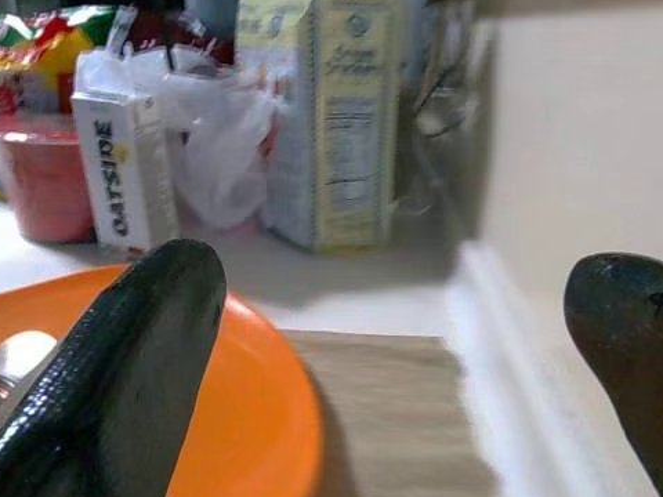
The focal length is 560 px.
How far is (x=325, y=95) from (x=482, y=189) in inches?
4.81

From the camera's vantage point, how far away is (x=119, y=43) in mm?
486

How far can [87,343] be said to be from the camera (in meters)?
0.066

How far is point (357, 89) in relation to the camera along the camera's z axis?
37.8cm

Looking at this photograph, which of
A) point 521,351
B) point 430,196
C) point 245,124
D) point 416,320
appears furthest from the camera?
point 430,196

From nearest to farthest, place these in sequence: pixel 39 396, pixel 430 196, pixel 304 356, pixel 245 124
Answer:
pixel 39 396, pixel 304 356, pixel 245 124, pixel 430 196

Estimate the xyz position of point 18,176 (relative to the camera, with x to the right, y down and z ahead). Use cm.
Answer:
(-22.2, -5.2, 40.1)

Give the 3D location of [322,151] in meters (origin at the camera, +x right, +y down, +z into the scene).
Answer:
(-0.007, -0.068, 0.386)

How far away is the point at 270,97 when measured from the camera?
0.398 meters

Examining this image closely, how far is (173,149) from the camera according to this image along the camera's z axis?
37.5 cm

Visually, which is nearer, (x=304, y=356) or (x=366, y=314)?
(x=304, y=356)

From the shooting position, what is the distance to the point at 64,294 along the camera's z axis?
32.2 cm

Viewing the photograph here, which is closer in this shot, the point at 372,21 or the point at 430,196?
the point at 372,21

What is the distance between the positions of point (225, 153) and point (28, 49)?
0.246 m

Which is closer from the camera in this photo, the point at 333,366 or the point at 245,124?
the point at 333,366

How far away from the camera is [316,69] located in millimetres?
366

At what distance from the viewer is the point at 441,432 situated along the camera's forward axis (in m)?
0.237

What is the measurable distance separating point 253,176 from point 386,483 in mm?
251

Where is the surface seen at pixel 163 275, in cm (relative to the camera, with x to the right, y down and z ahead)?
(-2.4, 0.4, 8.1)

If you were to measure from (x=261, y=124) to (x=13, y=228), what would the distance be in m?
0.225

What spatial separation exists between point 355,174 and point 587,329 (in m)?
0.318

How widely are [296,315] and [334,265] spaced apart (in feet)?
0.250

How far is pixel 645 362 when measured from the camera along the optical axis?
0.078 m
